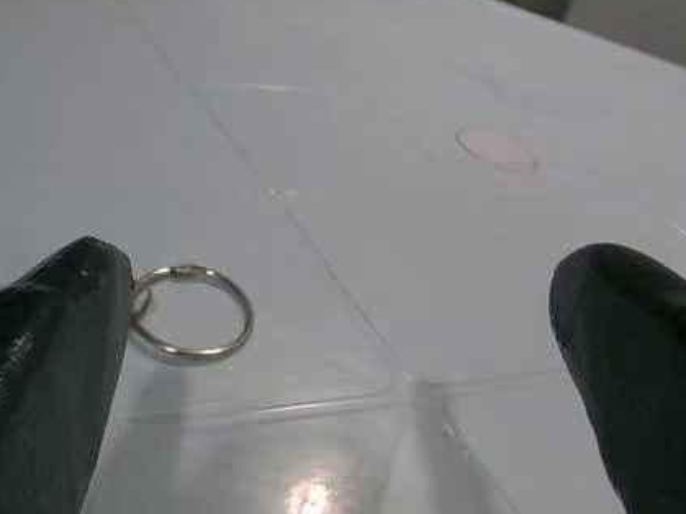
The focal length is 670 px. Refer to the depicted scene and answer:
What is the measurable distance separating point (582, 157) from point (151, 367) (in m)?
0.321

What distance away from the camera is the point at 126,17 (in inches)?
15.84

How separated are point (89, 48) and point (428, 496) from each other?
294mm

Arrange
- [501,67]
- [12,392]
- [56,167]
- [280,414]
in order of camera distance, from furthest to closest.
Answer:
[501,67] > [56,167] > [280,414] > [12,392]

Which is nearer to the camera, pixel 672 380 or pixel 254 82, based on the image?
pixel 672 380

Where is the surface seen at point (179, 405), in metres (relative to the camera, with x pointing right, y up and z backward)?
(-0.046, -0.041, -0.186)

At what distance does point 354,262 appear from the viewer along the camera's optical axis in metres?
0.262

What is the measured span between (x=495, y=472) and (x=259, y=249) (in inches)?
4.42

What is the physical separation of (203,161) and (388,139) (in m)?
0.115

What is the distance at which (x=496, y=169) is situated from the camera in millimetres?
373

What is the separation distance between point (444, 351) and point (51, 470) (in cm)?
18.0

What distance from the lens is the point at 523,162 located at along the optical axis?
0.390 m

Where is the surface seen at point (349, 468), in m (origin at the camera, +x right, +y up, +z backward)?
(0.002, -0.058, -0.186)

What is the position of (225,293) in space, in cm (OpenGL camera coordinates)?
(-4.0, -1.2, -22.6)

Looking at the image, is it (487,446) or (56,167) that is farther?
(56,167)

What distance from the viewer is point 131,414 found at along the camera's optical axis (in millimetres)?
178

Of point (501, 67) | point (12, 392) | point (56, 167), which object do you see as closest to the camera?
point (12, 392)

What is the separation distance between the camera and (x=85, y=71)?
0.330m

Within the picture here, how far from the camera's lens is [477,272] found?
0.282m

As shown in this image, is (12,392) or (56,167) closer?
(12,392)

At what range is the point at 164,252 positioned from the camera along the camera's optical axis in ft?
0.767

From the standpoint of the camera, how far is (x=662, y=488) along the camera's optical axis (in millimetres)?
79
